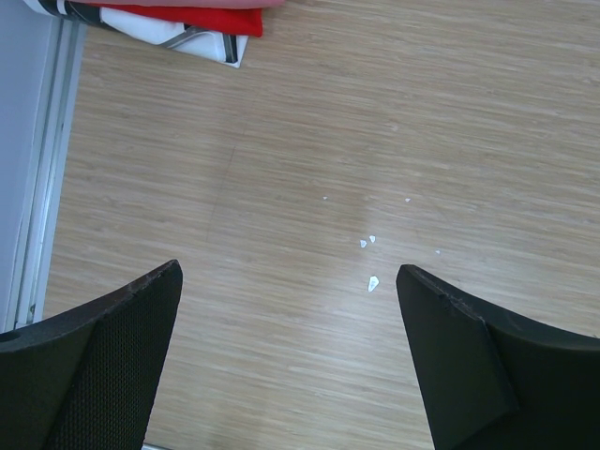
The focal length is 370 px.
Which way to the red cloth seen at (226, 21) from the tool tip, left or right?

left

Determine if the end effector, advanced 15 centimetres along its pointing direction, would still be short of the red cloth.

yes

